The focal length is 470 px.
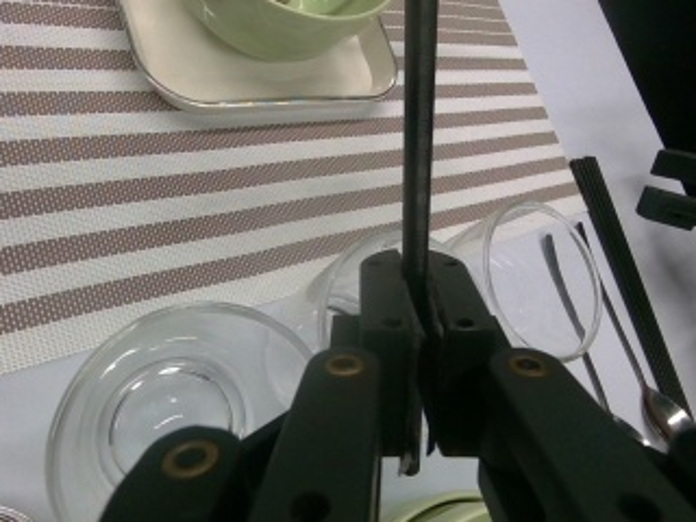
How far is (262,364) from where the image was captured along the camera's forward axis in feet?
0.72

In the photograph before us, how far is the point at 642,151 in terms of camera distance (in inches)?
17.58

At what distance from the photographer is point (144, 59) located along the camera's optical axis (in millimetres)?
229

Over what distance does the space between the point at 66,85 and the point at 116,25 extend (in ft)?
0.14

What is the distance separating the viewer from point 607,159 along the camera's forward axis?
41.1 centimetres

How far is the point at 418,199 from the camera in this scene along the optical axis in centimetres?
9.3

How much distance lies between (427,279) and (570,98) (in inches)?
15.36

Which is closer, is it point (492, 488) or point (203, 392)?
point (492, 488)

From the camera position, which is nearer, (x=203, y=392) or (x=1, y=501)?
(x=1, y=501)

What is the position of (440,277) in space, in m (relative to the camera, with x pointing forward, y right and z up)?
(0.096, 0.019, -0.003)

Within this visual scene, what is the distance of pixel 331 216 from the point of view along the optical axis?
0.860ft

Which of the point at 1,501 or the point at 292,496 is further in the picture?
the point at 1,501

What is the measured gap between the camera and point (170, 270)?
0.706 feet

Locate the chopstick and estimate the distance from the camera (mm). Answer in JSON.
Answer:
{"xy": [420, 164], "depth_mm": 90}

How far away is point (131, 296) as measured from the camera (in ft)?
0.67

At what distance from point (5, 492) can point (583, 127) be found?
1.490ft

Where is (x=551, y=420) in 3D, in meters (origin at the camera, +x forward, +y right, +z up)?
(0.060, 0.026, -0.021)

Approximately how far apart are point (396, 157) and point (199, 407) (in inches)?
7.27
